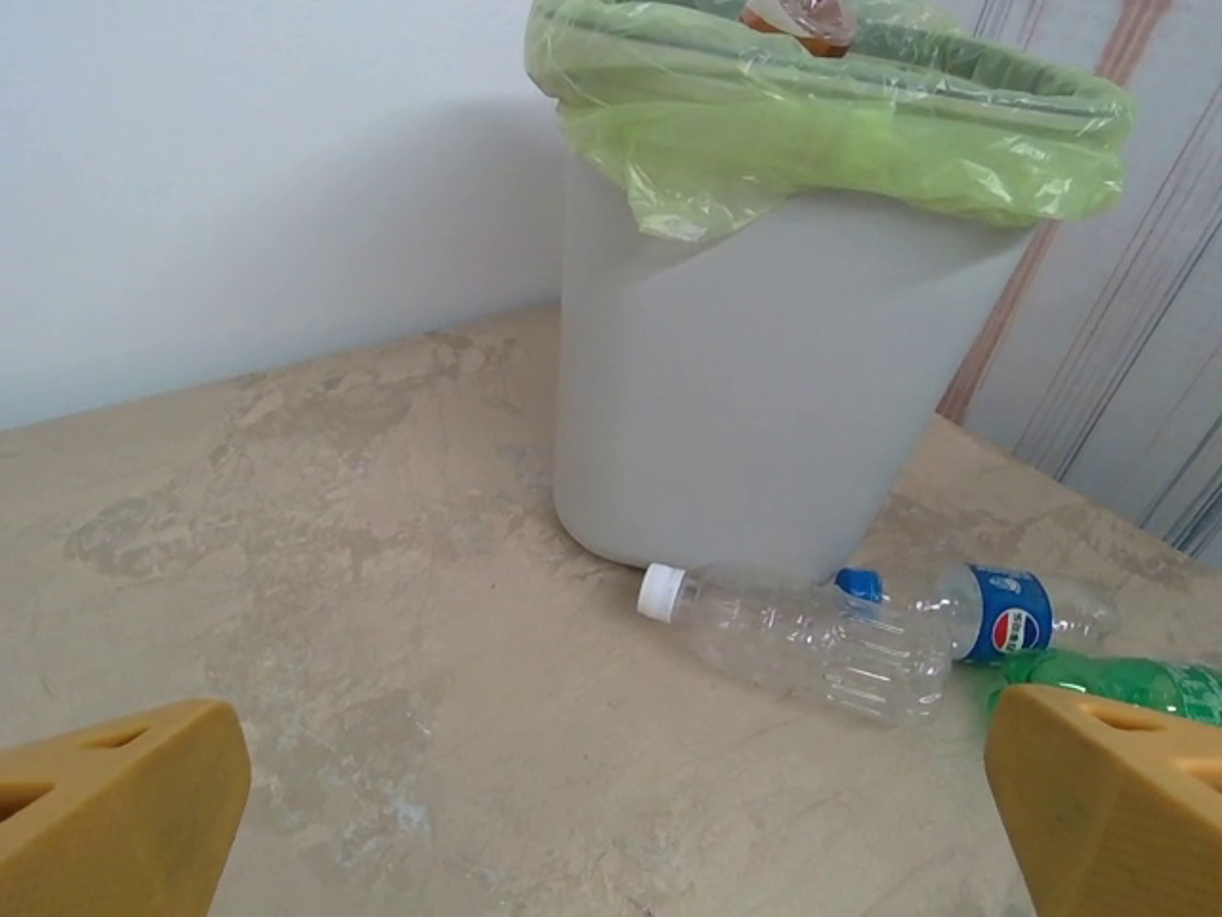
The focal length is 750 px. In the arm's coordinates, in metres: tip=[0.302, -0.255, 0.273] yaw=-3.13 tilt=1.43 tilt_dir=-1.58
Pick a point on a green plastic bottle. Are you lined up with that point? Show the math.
Green plastic bottle: pixel (1186, 692)
Where the gripper would land if it went straight down: below the picture
Gap right in the picture ≈ 0.319 m
Gap up in the picture ≈ 0.182 m
Picture right, in the arm's axes = (cos(yaw), sin(yaw)) = (cos(-3.13), sin(-3.13)) = (-1.000, -0.012)
Picture up, in the arm's axes = (-sin(yaw), cos(yaw)) = (0.012, -1.000)
Move = gap right × picture right + gap up × picture up = 0.319 × (-1.000, -0.012) + 0.182 × (0.012, -1.000) = (-0.317, -0.186) m
Goal = tip + move = (0.302, -0.255) + (-0.317, -0.186) = (-0.015, -0.441) m
Distance to move = √((-0.317)² + (-0.186)²) = 0.368 m
Lined up (within 0.02 m)? 0.368 ≥ 0.02, so no
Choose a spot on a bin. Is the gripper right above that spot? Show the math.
Bin: pixel (766, 344)
Where the gripper would land if it went straight down: below the picture
Gap right in the picture ≈ 0.082 m
Gap up in the picture ≈ 0.253 m
Picture right, in the arm's axes = (cos(yaw), sin(yaw)) = (cos(-3.13), sin(-3.13)) = (-1.000, -0.012)
Picture up, in the arm's axes = (-sin(yaw), cos(yaw)) = (0.012, -1.000)
Move = gap right × picture right + gap up × picture up = 0.082 × (-1.000, -0.012) + 0.253 × (0.012, -1.000) = (-0.079, -0.254) m
Goal = tip + move = (0.302, -0.255) + (-0.079, -0.254) = (0.223, -0.509) m
Distance to move = √((-0.079)² + (-0.254)²) = 0.266 m
Lined up (within 0.02 m)? 0.266 ≥ 0.02, so no
